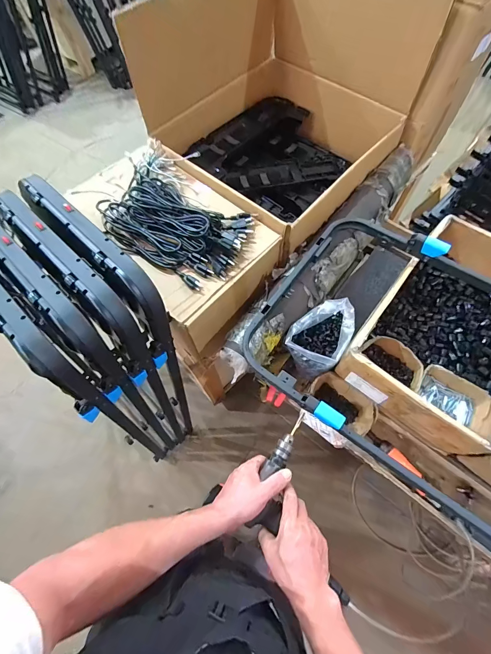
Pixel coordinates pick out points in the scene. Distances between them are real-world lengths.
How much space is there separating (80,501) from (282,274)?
1.369 meters

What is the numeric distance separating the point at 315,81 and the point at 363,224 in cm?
64.4

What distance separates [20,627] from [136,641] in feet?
0.354

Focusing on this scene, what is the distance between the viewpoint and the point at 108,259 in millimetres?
575

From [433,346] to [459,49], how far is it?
744 millimetres

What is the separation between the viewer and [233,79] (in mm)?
987

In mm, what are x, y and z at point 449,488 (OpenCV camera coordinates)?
(504, 400, 756)

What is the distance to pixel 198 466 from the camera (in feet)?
4.626

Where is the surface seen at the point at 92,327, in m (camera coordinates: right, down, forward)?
(-0.293, 0.002, 0.585)

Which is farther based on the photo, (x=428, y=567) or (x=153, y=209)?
(x=428, y=567)

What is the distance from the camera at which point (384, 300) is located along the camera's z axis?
0.747 meters

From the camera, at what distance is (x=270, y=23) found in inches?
37.28

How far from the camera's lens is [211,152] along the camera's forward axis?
3.369 feet

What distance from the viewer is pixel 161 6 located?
70.7 centimetres

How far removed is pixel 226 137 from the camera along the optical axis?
1.025 m

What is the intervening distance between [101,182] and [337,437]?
920mm

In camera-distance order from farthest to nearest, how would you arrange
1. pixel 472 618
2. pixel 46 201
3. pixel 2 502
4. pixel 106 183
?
pixel 2 502
pixel 472 618
pixel 106 183
pixel 46 201

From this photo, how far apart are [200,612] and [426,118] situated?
1.263 metres

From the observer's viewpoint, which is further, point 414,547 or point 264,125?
point 414,547

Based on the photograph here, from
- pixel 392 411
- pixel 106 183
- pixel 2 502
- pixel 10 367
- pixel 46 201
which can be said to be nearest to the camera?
pixel 46 201

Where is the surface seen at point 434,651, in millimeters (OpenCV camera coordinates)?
(736, 1265, 1192)

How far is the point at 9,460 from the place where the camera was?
1.383m

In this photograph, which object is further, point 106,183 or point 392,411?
point 106,183
